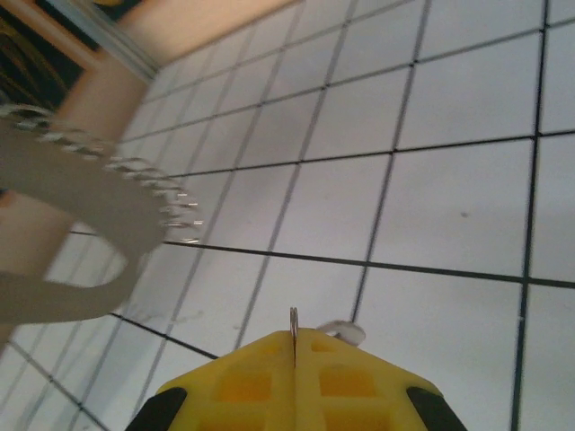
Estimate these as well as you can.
Given point (190, 26) and point (145, 52), return the one farther from the camera.
Answer: point (145, 52)
Depth reading at point (192, 233)?
Answer: 416 mm
Is the distance from the camera to point (121, 40) greater than the distance to point (414, 349)?
Answer: yes
For point (240, 206) and point (552, 324), whose distance to the camera is larger?
Answer: point (240, 206)
Give the 3D distance separating point (414, 349) and point (240, 206).
Answer: 233 mm
